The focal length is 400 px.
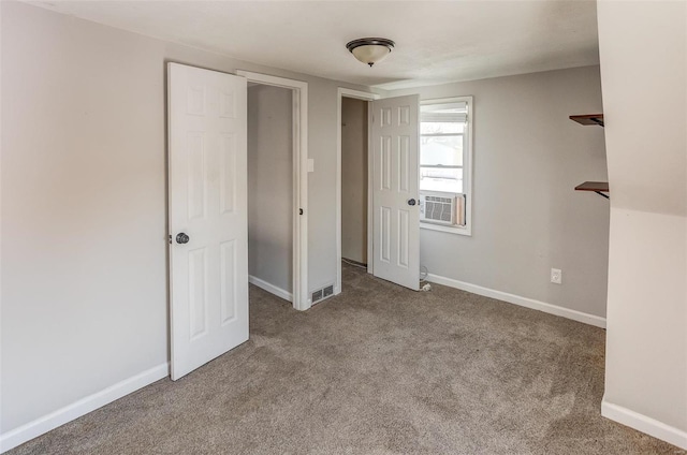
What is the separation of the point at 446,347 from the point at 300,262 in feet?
4.68

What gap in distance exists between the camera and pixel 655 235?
193 cm

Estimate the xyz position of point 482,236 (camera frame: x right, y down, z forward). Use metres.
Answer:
(1.36, 0.09, 3.93)

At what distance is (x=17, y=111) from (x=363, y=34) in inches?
69.1

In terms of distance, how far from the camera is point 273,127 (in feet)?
12.4

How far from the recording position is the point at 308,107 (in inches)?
136

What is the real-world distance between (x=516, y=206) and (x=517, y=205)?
0.6 inches

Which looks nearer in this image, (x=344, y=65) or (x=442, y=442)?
(x=442, y=442)

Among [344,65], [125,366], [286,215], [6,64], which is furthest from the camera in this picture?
[286,215]

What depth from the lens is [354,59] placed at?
9.51ft

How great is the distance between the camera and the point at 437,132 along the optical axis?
13.8 feet

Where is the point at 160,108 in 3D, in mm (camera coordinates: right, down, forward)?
(-1082, -701, 2377)

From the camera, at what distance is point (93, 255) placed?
7.15 ft

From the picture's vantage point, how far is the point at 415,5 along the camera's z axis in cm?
185

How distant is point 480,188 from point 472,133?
532 mm

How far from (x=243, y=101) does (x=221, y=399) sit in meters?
1.93

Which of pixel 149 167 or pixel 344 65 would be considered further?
pixel 344 65

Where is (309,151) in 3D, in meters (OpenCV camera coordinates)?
(-0.30, -0.67, 3.54)

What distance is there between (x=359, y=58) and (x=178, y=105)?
1130 mm

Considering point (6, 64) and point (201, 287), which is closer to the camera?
point (6, 64)

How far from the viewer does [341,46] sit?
2541 mm

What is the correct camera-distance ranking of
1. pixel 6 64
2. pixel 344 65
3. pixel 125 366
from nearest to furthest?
pixel 6 64 < pixel 125 366 < pixel 344 65

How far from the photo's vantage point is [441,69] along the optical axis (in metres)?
3.29
